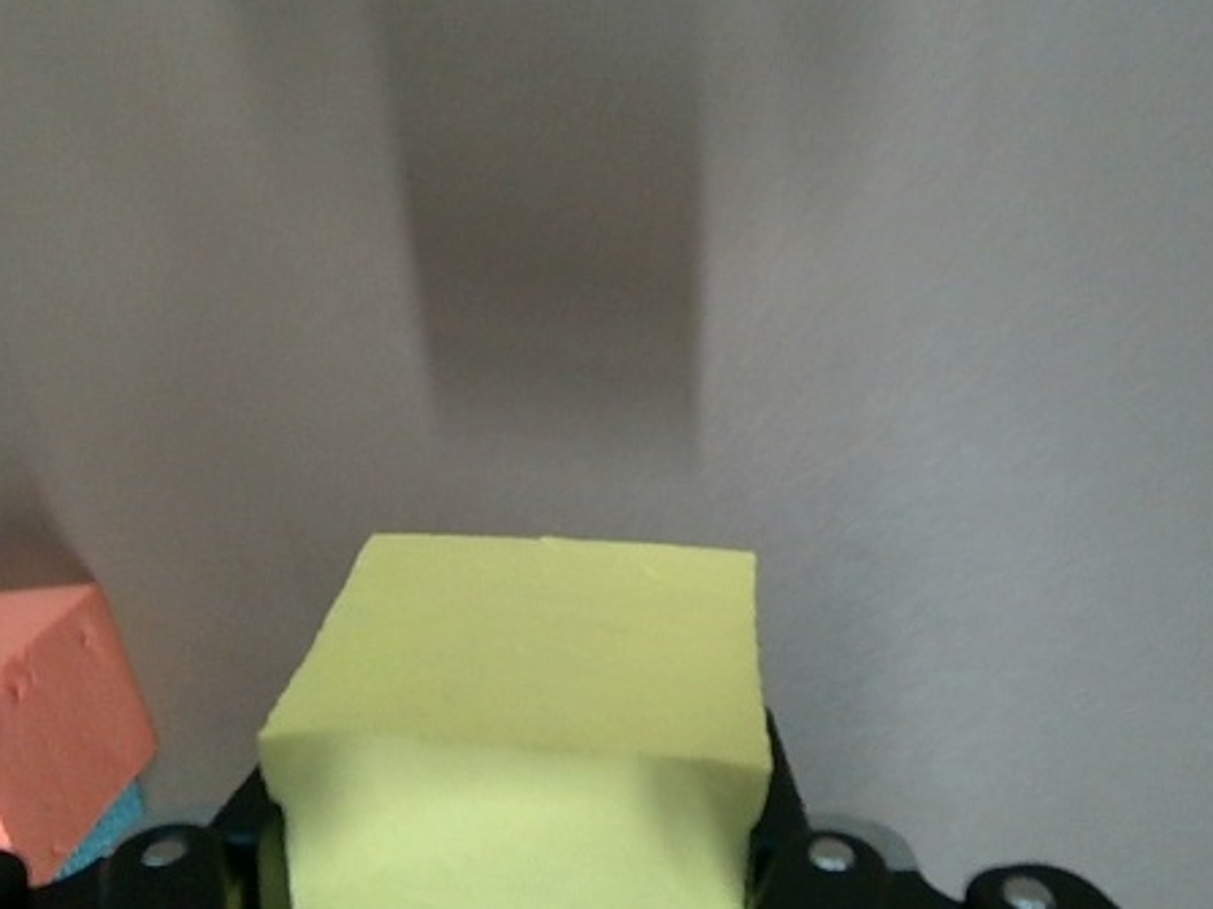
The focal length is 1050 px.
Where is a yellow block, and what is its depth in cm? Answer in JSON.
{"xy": [518, 734], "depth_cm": 12.4}
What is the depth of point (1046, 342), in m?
0.240
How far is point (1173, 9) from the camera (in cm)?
21.4
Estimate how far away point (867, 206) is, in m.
0.237
